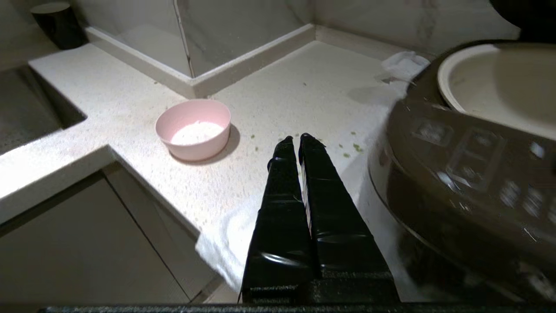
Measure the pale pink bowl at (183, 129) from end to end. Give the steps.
True size ~ 12.1 cm
Opposite edges: (155, 129), (229, 129)
Size in pixels = 229 - 155 = 74 px
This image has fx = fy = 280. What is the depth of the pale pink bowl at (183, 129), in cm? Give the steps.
Depth = focal length * true size / size in pixels = 280 * 12.1 / 74 = 45.8 cm
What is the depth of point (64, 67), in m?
0.69
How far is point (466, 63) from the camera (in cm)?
32.8
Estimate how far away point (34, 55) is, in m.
0.74
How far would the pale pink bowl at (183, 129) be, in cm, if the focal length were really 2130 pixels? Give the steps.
Depth = focal length * true size / size in pixels = 2130 * 12.1 / 74 = 348.3 cm
